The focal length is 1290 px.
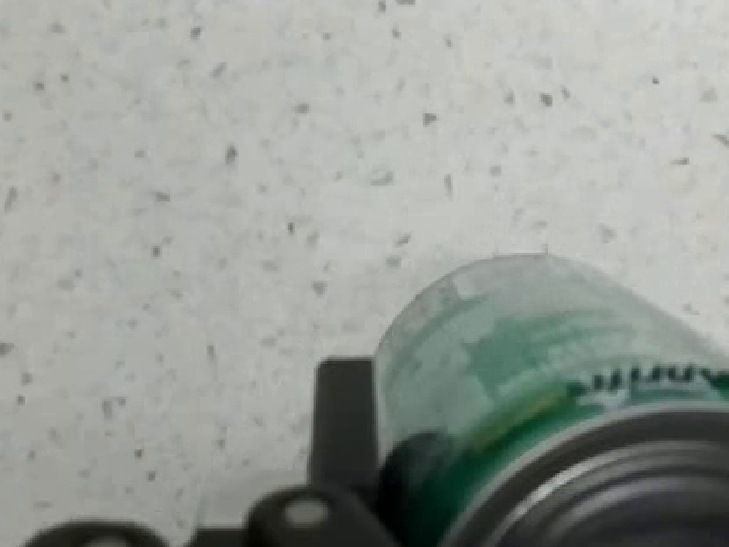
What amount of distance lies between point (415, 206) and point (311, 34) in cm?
3.6

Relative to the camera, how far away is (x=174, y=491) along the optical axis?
9.41 inches

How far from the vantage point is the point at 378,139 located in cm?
23.3

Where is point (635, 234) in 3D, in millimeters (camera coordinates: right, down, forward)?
(50, -7, 241)

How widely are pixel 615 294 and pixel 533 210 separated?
0.056 m

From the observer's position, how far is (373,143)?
23.3 cm

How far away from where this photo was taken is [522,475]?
0.432 feet

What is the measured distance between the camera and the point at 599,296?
181 millimetres

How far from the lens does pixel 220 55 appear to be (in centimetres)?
22.8

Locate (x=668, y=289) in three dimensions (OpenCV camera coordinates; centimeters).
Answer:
(5.7, 0.3, 24.2)

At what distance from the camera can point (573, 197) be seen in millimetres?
239

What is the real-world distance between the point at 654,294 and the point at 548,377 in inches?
4.11

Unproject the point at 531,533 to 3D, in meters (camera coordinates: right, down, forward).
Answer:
(0.017, 0.027, 0.132)

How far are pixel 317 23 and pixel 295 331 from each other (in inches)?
2.19

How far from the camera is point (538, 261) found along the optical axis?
0.225m

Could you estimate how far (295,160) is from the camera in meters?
0.232
